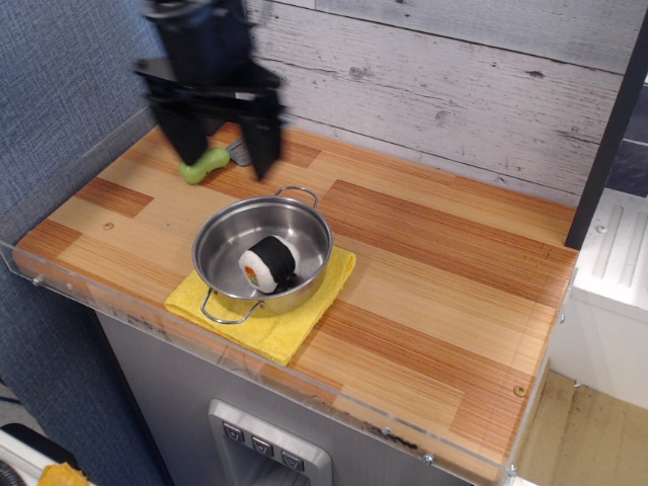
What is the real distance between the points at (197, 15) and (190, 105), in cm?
7.0
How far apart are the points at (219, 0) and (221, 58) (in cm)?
3.0
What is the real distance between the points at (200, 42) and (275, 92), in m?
0.047
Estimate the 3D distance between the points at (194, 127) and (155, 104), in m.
0.035
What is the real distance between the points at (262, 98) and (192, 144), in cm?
7.7
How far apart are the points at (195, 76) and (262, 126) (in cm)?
4.5
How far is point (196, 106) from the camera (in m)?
0.370
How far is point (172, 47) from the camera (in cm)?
33.3
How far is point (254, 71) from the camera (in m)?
0.347
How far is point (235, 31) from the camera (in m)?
0.349
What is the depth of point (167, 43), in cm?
33.3
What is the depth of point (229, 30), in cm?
34.3
